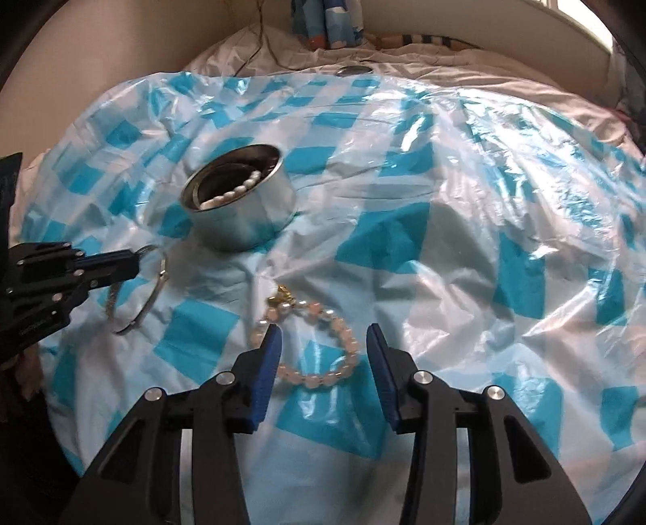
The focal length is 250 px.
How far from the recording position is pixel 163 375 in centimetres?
13.4

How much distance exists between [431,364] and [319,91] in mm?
524

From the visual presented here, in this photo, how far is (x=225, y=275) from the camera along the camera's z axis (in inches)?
7.01

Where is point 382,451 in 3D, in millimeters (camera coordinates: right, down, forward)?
(27, 83, 90)

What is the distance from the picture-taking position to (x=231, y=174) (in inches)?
9.12

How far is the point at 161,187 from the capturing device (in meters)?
0.267

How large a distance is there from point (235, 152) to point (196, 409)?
0.234 m

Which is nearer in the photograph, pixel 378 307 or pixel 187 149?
pixel 378 307

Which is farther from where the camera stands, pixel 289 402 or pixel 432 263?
pixel 432 263

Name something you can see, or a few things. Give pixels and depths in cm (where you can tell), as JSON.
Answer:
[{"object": "pink bead bracelet", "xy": [319, 347]}, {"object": "round metal tin", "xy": [242, 226], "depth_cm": 18.2}]

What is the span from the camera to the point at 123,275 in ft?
0.447

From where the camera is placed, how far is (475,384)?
98mm

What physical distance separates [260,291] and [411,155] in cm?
20.0

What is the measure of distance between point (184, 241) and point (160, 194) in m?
0.111

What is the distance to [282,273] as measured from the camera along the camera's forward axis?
0.169 m

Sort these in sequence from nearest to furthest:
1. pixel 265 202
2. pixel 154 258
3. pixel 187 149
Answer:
pixel 265 202 → pixel 154 258 → pixel 187 149

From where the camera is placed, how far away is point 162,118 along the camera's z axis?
34.2cm

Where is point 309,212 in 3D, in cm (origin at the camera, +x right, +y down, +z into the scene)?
(-1.3, -5.0, 20.7)
